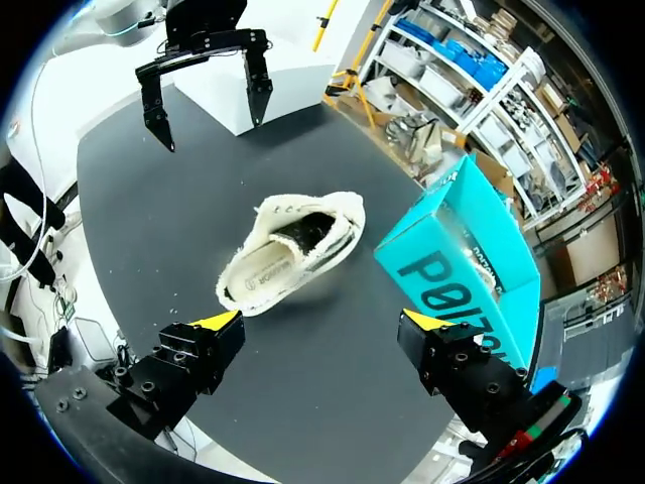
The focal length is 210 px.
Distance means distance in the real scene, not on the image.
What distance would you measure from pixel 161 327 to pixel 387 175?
540mm

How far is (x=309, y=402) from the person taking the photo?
0.244 m

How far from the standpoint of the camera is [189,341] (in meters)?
0.060

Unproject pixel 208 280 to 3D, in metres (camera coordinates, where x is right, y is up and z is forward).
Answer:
(-0.166, -0.059, 0.271)

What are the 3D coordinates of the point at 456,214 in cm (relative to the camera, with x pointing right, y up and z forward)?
(34.1, 6.5, 46.9)

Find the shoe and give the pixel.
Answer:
(287,253)

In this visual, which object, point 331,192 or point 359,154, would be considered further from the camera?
point 359,154

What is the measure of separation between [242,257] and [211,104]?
381 mm

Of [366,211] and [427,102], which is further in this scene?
[427,102]

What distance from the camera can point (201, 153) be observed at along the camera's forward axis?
0.346 metres

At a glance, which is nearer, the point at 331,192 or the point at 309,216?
the point at 309,216

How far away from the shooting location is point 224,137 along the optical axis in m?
0.379

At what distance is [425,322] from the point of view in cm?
8.4

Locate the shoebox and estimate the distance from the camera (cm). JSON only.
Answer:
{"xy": [464, 257], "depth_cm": 23.3}

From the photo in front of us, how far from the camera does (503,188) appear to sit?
1145 mm

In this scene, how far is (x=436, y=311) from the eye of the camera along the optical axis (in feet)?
1.060

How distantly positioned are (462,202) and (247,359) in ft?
1.812

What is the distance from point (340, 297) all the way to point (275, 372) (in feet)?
0.497

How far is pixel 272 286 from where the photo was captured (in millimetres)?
271
